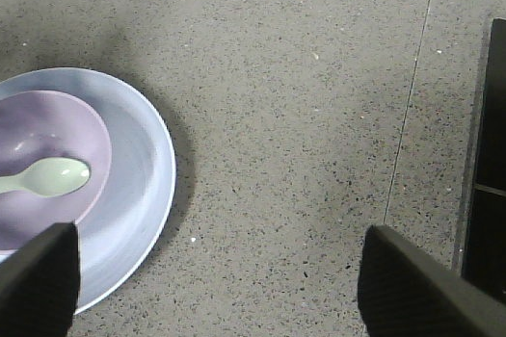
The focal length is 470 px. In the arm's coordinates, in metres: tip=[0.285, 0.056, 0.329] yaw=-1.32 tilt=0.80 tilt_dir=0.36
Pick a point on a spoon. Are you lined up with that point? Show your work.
Spoon: pixel (54, 176)
Going straight down, the gripper lands at: (251, 324)
Offset right in the image ~ -0.165 m
Offset up in the image ~ 0.114 m
Image right, in the arm's axes = (cos(yaw), sin(yaw)) = (cos(-1.32), sin(-1.32)) = (0.248, -0.969)
Image up, in the arm's axes = (-sin(yaw), cos(yaw)) = (0.969, 0.248)
Move = offset right * image right + offset up * image up = -0.165 * (0.248, -0.969) + 0.114 * (0.969, 0.248) = (0.070, 0.188) m
New position = tip + move = (0.285, 0.056) + (0.070, 0.188) = (0.355, 0.244) m
Length of the move = sqrt(0.070**2 + 0.188**2) = 0.201 m
Lined up (within 0.02 m)? 0.201 >= 0.02, so no
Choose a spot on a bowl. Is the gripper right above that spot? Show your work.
Bowl: pixel (120, 229)
Going straight down, the gripper lands at: (251, 324)
Offset right in the image ~ -0.105 m
Offset up in the image ~ 0.070 m
Image right, in the arm's axes = (cos(yaw), sin(yaw)) = (cos(-1.32), sin(-1.32)) = (0.248, -0.969)
Image up, in the arm's axes = (-sin(yaw), cos(yaw)) = (0.969, 0.248)
Move = offset right * image right + offset up * image up = -0.105 * (0.248, -0.969) + 0.070 * (0.969, 0.248) = (0.042, 0.119) m
New position = tip + move = (0.285, 0.056) + (0.042, 0.119) = (0.327, 0.175) m
Length of the move = sqrt(0.042**2 + 0.119**2) = 0.126 m
Lined up (within 0.02 m)? 0.126 >= 0.02, so no
